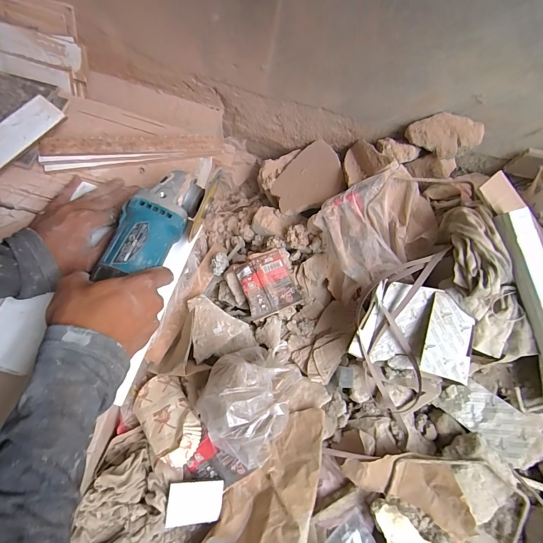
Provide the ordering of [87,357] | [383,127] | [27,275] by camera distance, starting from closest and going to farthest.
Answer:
1. [87,357]
2. [27,275]
3. [383,127]

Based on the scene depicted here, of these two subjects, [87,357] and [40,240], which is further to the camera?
[40,240]

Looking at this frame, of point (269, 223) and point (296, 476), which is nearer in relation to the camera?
point (296, 476)

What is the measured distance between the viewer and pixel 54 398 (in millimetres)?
250

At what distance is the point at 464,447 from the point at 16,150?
0.702m

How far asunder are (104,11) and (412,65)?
45.8 centimetres

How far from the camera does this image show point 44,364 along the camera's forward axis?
0.258 m

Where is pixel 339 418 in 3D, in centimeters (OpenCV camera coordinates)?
(10.6, 22.8, 51.3)

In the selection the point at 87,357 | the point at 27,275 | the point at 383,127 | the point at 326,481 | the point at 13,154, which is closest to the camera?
the point at 87,357

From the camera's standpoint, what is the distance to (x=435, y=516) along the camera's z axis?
1.437 feet

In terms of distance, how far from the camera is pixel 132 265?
35.3cm

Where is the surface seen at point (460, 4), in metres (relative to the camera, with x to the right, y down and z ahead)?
(0.226, -0.318, 0.395)

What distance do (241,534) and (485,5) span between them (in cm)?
73.8

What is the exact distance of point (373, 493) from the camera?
455 mm

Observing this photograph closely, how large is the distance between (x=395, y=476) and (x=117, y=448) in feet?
1.310

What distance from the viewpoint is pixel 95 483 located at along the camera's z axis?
44.9 centimetres

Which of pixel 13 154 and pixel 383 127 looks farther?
pixel 383 127

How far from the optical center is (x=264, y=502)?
0.455 m

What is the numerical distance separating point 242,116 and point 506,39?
41.1 cm

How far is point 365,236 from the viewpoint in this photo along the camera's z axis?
1.677 feet

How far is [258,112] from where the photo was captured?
61.4cm

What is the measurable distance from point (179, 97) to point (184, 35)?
0.122m

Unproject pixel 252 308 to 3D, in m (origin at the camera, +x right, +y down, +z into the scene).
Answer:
(-0.032, 0.062, 0.560)
